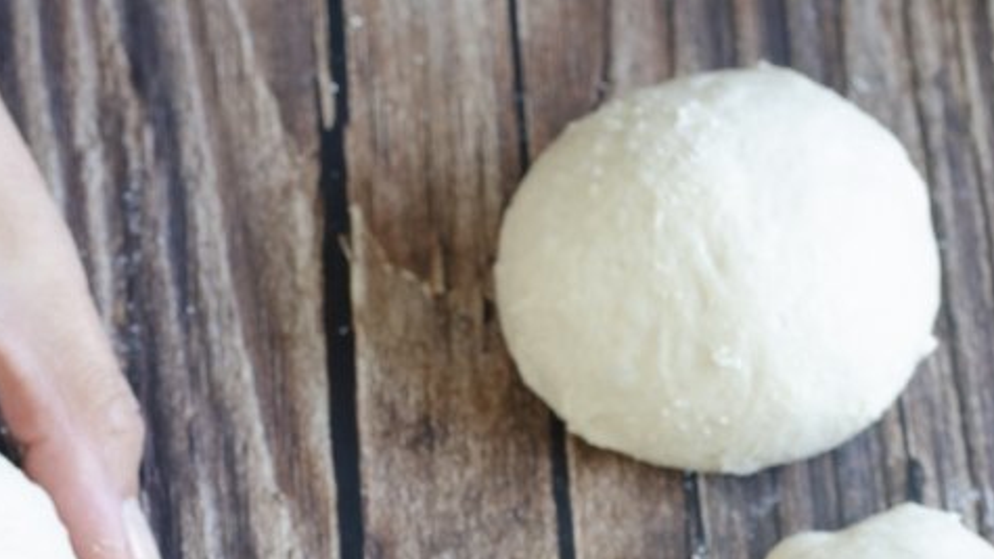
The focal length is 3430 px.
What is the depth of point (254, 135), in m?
0.702
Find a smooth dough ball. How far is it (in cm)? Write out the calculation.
Location: (720, 273)
Edges: (494, 298), (938, 248)
Apparent size = √((938 − 494)² + (298 − 248)²) = 447 px
True size ≈ 8.5 cm
Depth = focal length × true size ÷ apparent size = 3430 × 8.5 ÷ 447 = 65.2 cm
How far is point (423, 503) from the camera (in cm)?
68.0
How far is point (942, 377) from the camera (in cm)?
68.8
